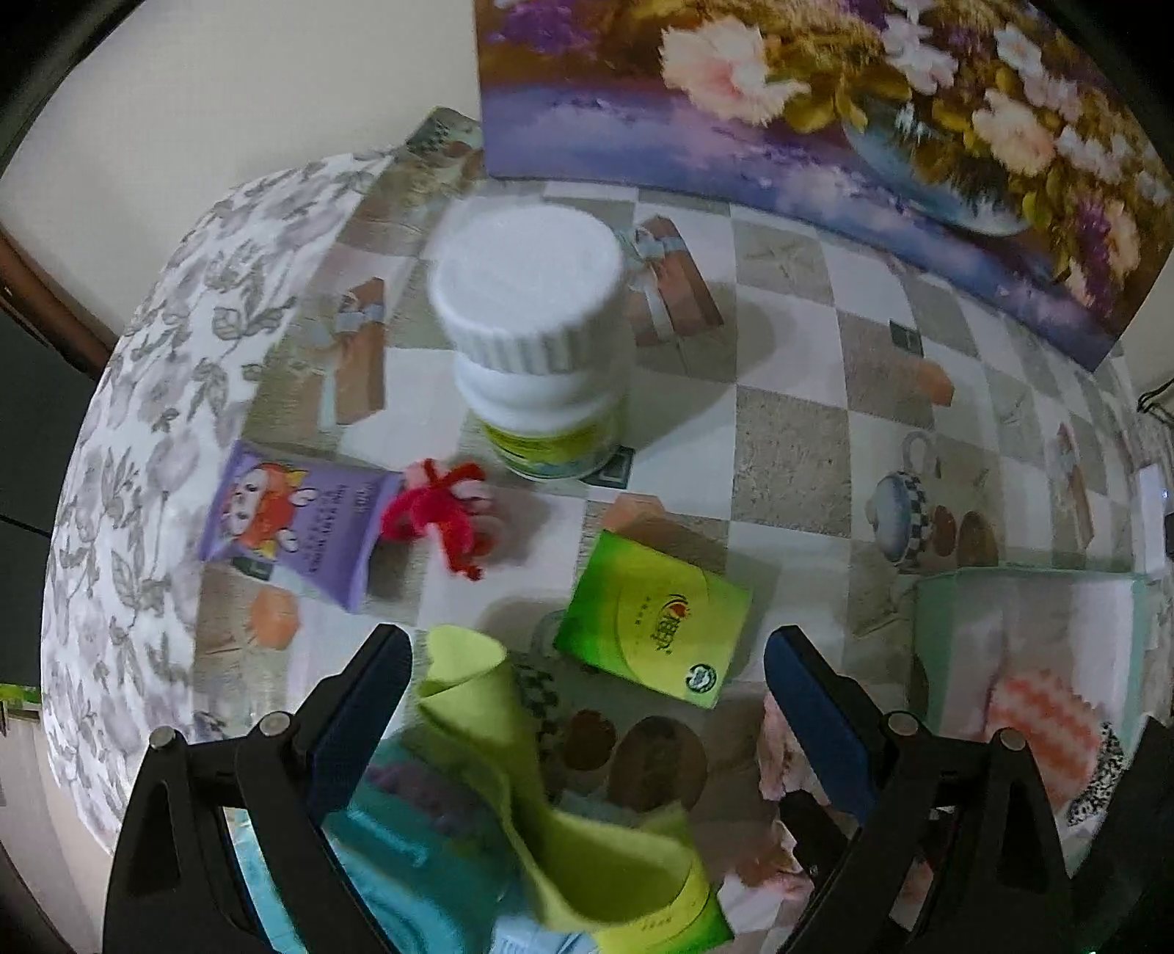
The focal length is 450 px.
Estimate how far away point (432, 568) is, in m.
0.184
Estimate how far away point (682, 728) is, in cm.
16.5
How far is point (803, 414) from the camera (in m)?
0.199
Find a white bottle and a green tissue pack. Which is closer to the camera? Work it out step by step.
White bottle: pixel (527, 282), depth ~ 9.8 cm
Green tissue pack: pixel (654, 621), depth ~ 15.3 cm
Depths: 9.8 < 15.3
Answer: white bottle
